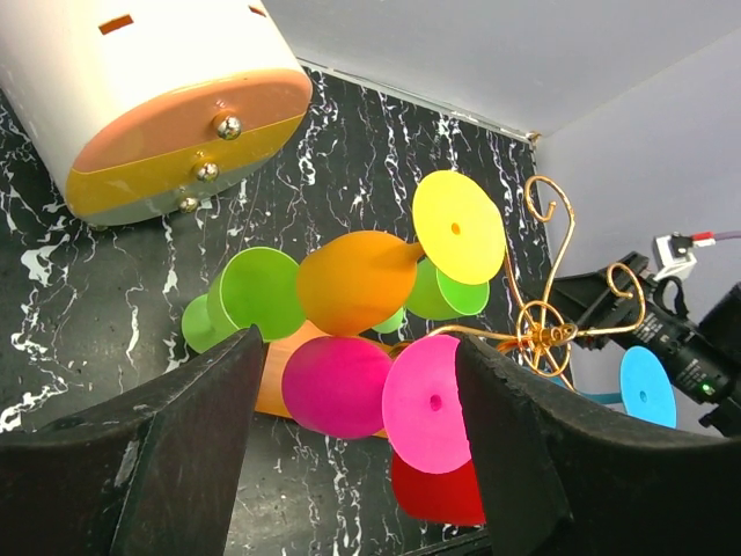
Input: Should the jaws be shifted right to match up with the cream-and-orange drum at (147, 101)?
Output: no
